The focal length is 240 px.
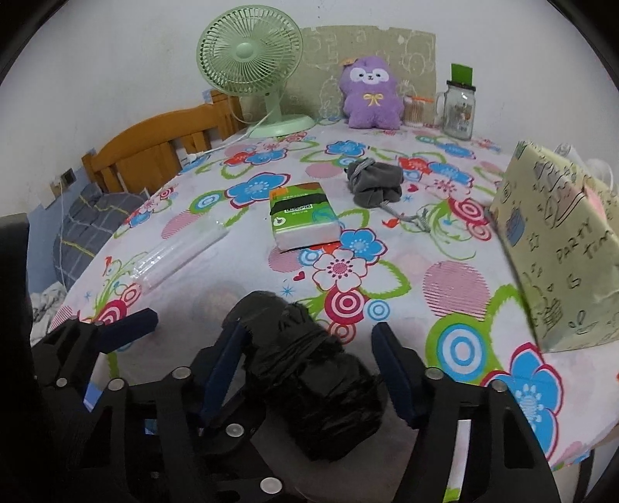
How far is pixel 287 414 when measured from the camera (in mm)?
92

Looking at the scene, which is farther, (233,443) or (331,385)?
(331,385)

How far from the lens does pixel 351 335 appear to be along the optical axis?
0.457 ft

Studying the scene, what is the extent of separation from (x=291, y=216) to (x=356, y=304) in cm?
8.6

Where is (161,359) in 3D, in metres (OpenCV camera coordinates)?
(-0.104, 0.067, 0.137)

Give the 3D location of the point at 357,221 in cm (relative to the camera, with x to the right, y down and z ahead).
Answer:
(4.6, -4.0, 21.6)

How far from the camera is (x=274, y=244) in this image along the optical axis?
20.7 cm

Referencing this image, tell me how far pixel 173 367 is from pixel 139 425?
0.270 ft

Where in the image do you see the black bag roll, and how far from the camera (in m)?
[310, 372], 0.097 m

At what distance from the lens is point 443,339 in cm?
12.7

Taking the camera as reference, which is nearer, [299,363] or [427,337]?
[299,363]

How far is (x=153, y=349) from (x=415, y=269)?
0.679 feet

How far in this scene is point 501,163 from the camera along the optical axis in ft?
1.04

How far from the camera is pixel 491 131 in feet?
1.50

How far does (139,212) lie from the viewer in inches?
11.89

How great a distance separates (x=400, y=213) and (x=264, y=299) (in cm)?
16.1

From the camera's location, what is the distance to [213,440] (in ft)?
0.21

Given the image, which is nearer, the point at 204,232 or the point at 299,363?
the point at 299,363
